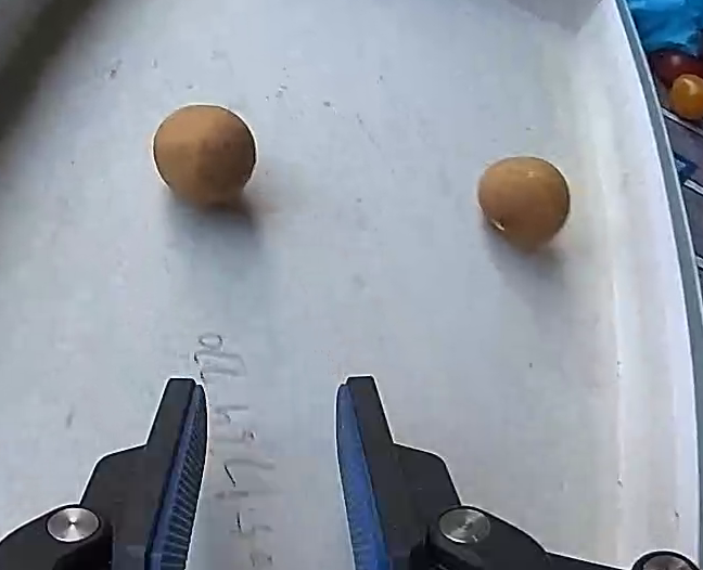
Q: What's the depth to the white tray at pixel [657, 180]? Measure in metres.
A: 0.196 m.
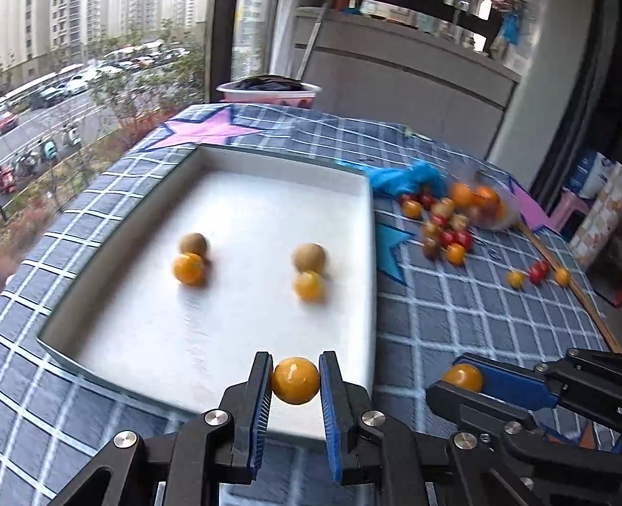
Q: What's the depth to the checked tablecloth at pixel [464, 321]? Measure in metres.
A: 0.236 m.
